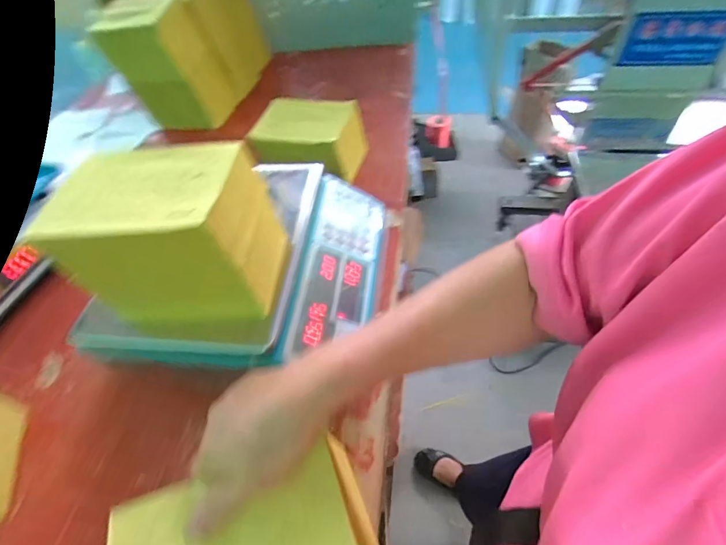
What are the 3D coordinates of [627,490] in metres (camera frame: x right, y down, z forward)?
(0.132, 0.109, 0.185)

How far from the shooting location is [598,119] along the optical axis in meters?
1.075

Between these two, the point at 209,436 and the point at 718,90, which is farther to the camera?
the point at 718,90

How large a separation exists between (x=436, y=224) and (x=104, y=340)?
5.194 feet

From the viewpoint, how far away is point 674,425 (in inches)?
6.84

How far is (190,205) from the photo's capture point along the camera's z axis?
12.19 inches

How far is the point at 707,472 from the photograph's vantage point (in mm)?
152

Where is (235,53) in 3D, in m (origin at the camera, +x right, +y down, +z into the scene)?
(-0.291, -0.502, 0.844)

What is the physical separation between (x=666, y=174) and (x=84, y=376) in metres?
0.621

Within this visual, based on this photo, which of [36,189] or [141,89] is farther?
[141,89]

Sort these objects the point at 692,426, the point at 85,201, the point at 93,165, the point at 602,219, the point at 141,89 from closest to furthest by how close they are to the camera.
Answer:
the point at 692,426, the point at 602,219, the point at 85,201, the point at 93,165, the point at 141,89

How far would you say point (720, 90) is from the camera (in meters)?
1.017

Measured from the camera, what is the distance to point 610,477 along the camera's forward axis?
198 mm

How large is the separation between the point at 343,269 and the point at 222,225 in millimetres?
195

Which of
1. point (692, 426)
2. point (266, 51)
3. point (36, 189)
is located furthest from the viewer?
point (266, 51)

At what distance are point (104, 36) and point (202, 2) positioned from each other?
191 millimetres

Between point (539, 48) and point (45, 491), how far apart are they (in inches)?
94.34

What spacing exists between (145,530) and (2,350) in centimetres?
43.2

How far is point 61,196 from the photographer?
322 mm

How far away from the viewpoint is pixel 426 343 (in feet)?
0.951

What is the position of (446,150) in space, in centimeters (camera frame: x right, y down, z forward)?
(42.0, -61.5, 185.9)

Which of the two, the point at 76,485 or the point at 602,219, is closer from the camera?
the point at 602,219

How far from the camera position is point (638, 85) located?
99.4cm
